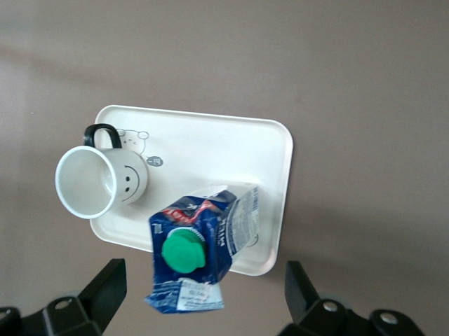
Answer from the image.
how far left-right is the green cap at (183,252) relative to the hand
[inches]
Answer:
0.8in left
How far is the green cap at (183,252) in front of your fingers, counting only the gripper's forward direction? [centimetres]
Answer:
approximately 3.7cm
